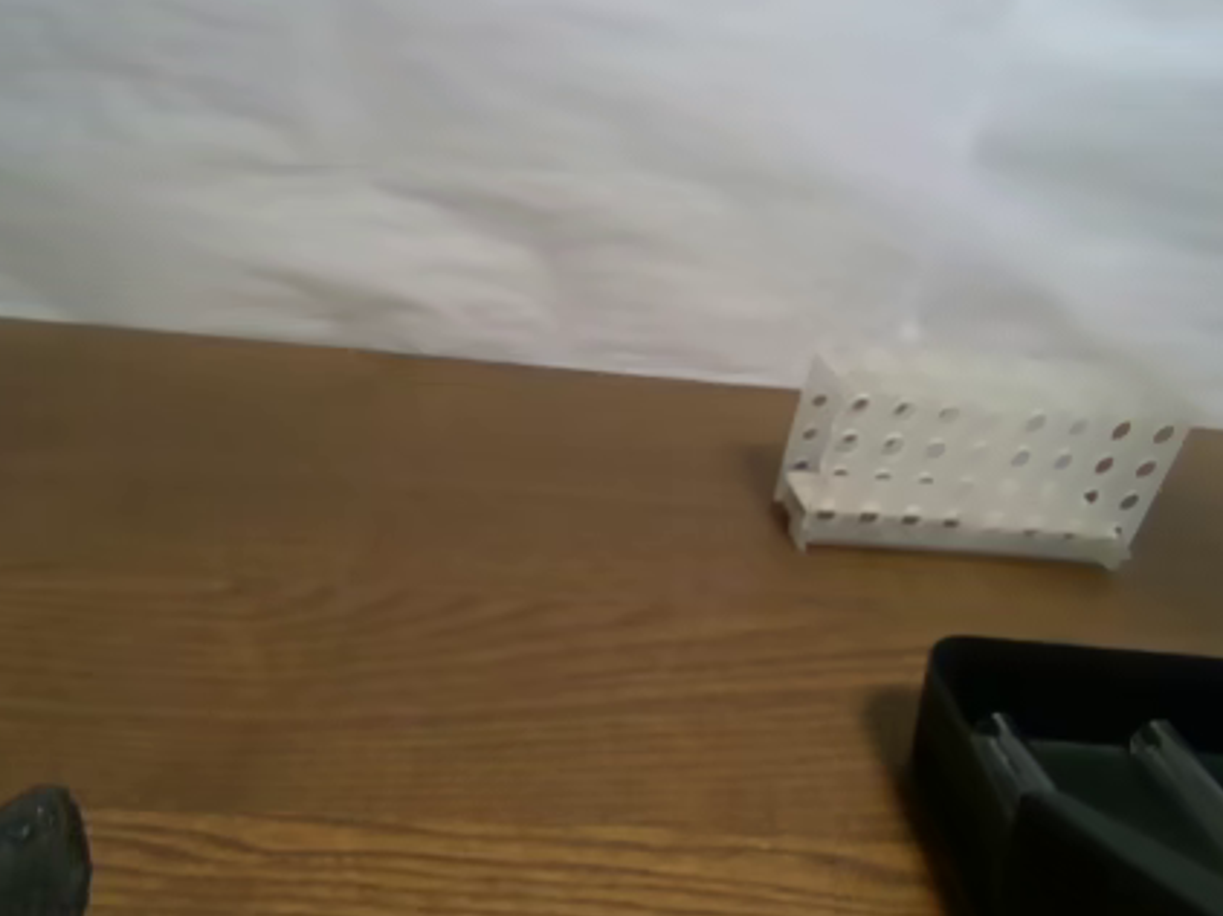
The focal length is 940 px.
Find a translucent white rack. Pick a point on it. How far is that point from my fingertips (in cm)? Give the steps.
Where the fingertips would meet: at (540, 848), depth: about 9.7 cm
Translucent white rack: at (957, 453), depth: about 45.7 cm
Forward = object depth - fingertip depth = 45.7 - 9.7 = 36.0 cm
Right of the fingertips: about 20.4 cm
Down from the fingertips: about -5.9 cm
Distance = sqrt(forward^2 + right^2 + down^2) = sqrt(36.0^2 + 20.4^2 + (-5.9)^2) = 41.8 cm
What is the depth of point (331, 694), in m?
0.350
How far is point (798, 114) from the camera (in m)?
0.557
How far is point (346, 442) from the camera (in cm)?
51.2
